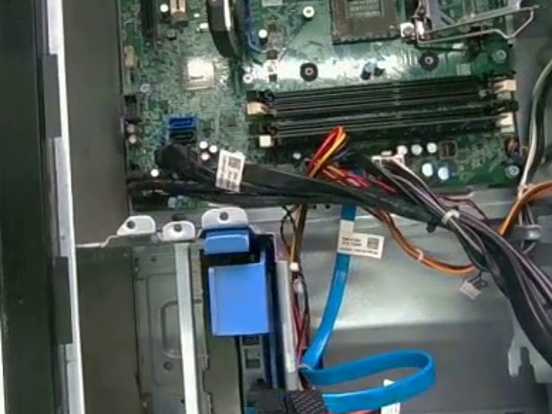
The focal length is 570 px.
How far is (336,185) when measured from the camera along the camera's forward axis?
0.943ft

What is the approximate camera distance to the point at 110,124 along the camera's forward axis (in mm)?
325

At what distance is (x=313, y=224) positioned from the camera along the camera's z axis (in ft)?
1.200

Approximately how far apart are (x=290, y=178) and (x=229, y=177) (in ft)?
0.101

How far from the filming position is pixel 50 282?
0.657ft

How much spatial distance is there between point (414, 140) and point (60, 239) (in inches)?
8.80

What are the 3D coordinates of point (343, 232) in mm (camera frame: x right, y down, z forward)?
(37, 14, 311)

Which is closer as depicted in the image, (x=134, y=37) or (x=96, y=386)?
(x=96, y=386)

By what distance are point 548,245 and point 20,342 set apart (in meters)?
0.266

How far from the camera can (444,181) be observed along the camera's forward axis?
34.8 centimetres

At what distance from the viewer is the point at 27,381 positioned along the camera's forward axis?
0.644 feet

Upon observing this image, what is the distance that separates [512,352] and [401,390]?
0.121 m

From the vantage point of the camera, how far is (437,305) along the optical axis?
36.4cm

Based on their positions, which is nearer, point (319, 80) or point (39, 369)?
point (39, 369)

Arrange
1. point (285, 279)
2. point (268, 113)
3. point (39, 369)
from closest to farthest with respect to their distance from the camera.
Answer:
point (39, 369), point (285, 279), point (268, 113)

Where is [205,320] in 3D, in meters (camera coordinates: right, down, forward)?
(-0.027, 0.043, 0.215)

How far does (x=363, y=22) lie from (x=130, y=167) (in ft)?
0.569

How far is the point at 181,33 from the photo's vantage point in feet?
1.185

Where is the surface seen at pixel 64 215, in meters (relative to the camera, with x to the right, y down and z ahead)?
(-0.078, 0.003, 0.206)

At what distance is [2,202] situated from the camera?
200mm

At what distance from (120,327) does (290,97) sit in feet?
0.566

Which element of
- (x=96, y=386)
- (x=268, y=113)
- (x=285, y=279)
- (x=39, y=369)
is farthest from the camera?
(x=268, y=113)

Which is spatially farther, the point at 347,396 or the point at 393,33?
the point at 393,33
